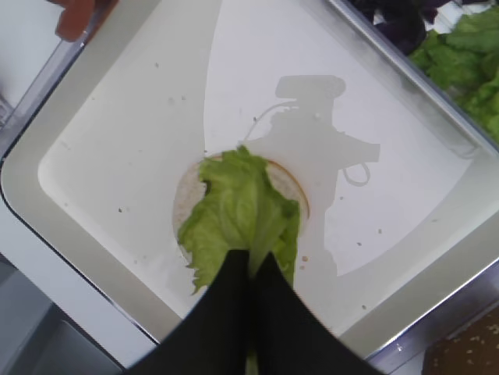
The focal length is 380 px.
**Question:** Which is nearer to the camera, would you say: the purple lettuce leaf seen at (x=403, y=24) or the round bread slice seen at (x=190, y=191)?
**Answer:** The purple lettuce leaf.

